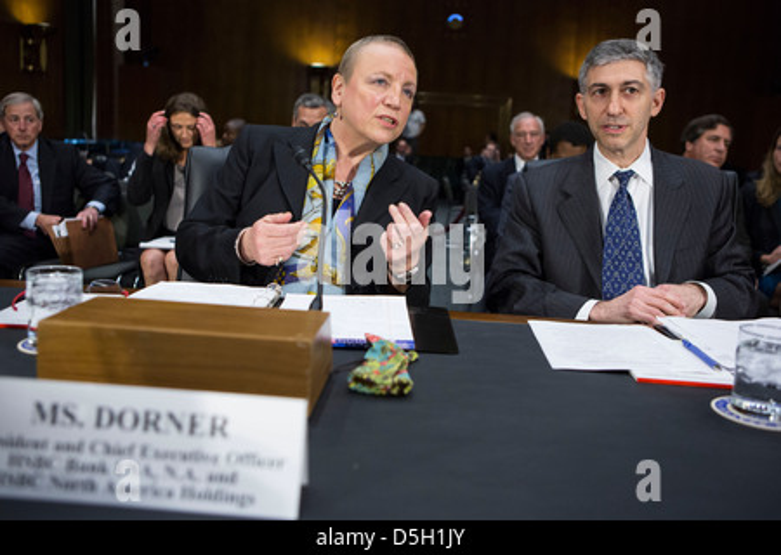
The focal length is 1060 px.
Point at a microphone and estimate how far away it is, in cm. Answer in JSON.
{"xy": [321, 238], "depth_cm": 155.7}
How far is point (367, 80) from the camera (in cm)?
201.1
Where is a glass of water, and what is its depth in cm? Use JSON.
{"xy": [51, 293], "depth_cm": 143.9}
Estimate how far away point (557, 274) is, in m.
2.074
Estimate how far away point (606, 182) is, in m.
2.119
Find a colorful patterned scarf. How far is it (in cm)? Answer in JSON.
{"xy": [337, 222], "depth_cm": 208.3}
